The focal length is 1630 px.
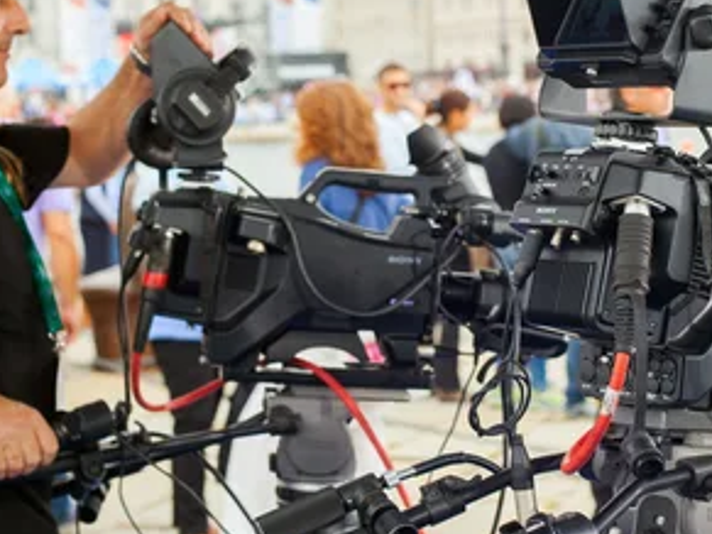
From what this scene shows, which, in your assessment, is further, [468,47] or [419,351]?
[468,47]

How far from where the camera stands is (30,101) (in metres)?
21.4

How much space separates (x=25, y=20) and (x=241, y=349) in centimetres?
62

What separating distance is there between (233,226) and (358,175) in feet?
0.67

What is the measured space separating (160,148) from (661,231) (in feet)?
3.48

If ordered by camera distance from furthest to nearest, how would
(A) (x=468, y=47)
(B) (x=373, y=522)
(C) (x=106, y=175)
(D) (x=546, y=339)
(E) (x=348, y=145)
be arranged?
1. (A) (x=468, y=47)
2. (E) (x=348, y=145)
3. (C) (x=106, y=175)
4. (D) (x=546, y=339)
5. (B) (x=373, y=522)

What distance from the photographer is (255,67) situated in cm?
227

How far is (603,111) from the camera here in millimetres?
1629

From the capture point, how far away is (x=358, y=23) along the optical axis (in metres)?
32.7

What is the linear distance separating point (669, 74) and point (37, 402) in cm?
118

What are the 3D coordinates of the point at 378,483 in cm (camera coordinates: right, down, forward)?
(2, 19, 146)

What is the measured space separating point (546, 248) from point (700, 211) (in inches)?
6.3

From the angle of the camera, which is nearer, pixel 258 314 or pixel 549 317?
pixel 549 317

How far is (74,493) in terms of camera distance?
2.10 meters

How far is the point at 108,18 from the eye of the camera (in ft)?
92.0

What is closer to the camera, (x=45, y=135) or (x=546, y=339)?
(x=546, y=339)

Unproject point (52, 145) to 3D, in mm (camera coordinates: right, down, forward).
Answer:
(-475, -190, 2596)

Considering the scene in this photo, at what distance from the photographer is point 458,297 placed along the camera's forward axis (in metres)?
2.18

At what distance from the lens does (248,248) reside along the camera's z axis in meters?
2.19

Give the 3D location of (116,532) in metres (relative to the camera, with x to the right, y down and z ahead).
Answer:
(-0.82, 0.91, 5.66)

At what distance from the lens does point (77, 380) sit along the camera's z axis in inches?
330

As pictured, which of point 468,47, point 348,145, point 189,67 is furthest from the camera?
point 468,47

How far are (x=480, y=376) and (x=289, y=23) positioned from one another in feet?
91.3
